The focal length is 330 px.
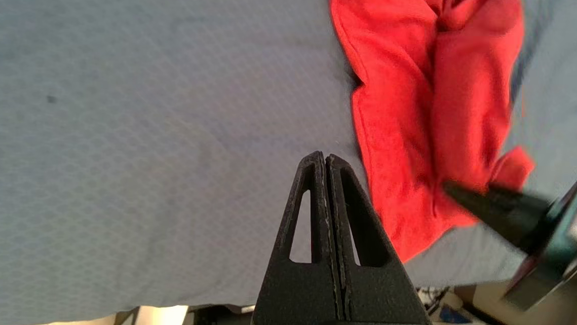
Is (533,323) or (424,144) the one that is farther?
(533,323)

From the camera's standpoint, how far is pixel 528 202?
24.5 centimetres

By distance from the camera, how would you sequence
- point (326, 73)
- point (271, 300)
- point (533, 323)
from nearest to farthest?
point (271, 300) → point (326, 73) → point (533, 323)

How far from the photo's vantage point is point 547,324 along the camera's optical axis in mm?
1131

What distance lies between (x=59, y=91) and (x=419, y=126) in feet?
0.967

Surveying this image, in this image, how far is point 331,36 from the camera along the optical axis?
283 mm

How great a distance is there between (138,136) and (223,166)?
6.3 cm

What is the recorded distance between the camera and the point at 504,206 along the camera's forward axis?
24.2 centimetres

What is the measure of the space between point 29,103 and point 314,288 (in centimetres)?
20.2

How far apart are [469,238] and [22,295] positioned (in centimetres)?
49.3

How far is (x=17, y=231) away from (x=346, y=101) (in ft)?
0.849

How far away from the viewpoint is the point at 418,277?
42.7 cm

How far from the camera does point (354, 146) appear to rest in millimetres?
316

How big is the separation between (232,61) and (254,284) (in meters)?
0.199

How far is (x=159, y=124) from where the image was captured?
0.226 m

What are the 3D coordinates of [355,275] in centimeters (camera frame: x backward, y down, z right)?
(-7.8, 2.7, 1.6)

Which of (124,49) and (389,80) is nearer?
(124,49)

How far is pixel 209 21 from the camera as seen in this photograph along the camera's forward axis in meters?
0.229

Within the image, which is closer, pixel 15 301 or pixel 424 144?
pixel 15 301

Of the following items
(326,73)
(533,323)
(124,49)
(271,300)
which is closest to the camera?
(271,300)

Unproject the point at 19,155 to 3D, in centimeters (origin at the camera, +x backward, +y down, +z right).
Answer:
(-19.4, -0.4, -15.6)

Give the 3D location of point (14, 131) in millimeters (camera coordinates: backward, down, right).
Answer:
(-190, -17, -156)

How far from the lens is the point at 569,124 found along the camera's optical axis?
553mm
